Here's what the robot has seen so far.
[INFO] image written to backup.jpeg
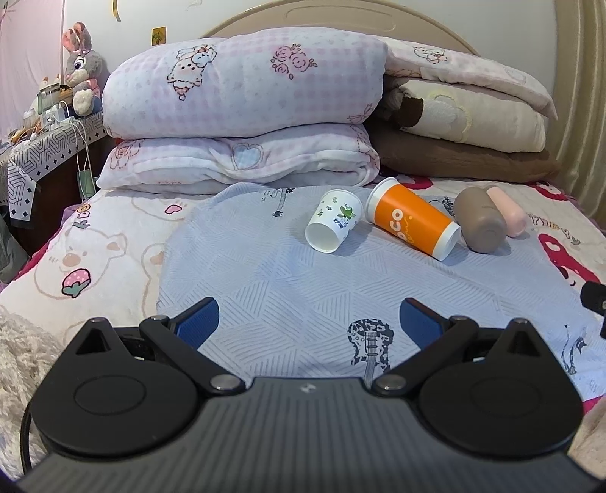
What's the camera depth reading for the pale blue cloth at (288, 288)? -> It's roughly 13.3 in from the lens.
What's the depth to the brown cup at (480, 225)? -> It's about 14.3 in away.
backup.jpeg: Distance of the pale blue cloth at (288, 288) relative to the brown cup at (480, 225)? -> Around 11.6 in.
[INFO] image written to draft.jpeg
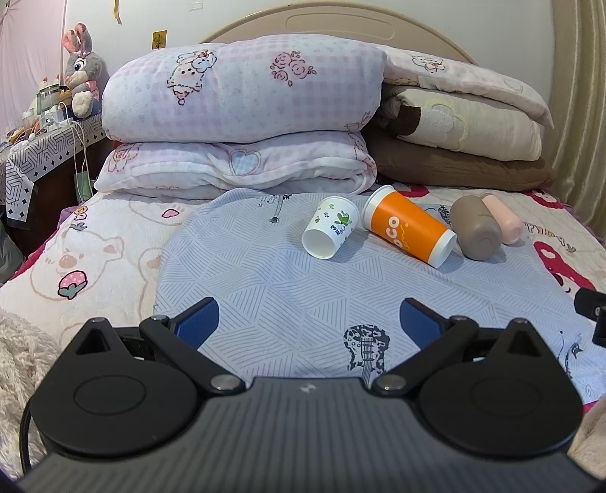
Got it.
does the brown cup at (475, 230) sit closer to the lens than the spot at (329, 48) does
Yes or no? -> yes
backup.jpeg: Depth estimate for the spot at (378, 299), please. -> It's roughly 12.7 in from the lens.
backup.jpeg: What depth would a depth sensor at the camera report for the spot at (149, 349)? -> Maybe 3.2 in.
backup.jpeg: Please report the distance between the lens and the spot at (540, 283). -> 12.7 in from the camera.
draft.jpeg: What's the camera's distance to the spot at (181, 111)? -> Close to 18.9 in.
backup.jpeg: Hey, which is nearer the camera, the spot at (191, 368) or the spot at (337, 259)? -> That's the spot at (191, 368).
